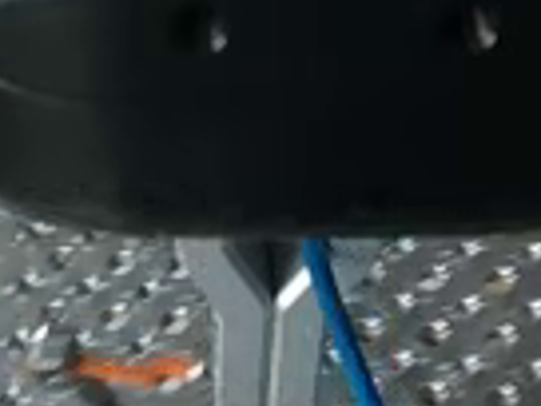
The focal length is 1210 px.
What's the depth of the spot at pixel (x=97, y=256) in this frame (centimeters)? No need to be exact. Around 39 cm.
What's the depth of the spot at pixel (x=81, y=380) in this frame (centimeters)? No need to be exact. Around 37 cm.
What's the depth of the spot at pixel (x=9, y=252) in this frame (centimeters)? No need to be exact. Around 39 cm.
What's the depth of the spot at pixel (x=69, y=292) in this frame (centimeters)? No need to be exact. Around 39 cm.
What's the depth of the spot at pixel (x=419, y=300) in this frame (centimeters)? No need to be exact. Around 38 cm.
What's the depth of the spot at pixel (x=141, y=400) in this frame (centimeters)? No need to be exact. Around 37 cm.
